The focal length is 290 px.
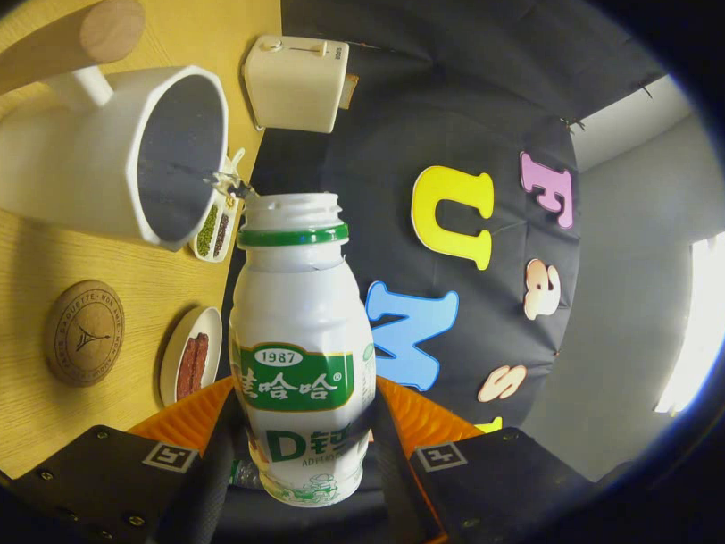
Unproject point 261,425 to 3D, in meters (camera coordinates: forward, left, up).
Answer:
(0.093, 0.036, -0.068)

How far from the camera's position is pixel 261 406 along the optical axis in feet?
0.29

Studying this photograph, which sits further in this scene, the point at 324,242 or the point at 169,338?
the point at 169,338

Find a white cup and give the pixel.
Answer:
(114, 154)

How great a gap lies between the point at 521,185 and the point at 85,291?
1.28 m

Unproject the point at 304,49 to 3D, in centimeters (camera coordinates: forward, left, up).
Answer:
(37.6, 7.9, 46.5)

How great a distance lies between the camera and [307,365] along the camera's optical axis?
87mm

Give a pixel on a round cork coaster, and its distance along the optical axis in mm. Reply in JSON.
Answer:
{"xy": [86, 334], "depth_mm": 151}

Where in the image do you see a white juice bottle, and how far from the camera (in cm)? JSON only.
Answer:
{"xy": [297, 316], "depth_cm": 8.8}

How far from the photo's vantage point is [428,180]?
891 mm

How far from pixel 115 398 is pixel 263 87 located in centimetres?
60.6

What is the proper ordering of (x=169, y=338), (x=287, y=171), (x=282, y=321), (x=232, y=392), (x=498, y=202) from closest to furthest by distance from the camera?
1. (x=282, y=321)
2. (x=232, y=392)
3. (x=169, y=338)
4. (x=287, y=171)
5. (x=498, y=202)

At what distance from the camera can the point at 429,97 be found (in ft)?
2.99

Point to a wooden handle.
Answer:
(56, 43)

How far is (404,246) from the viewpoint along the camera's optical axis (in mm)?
855

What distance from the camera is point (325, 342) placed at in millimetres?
89

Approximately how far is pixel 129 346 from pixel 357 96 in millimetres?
1030

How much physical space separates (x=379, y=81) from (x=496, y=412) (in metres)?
1.48

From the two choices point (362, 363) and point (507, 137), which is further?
point (507, 137)

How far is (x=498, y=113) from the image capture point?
0.99 meters

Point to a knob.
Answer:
(270, 44)

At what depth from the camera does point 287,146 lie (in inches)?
30.93
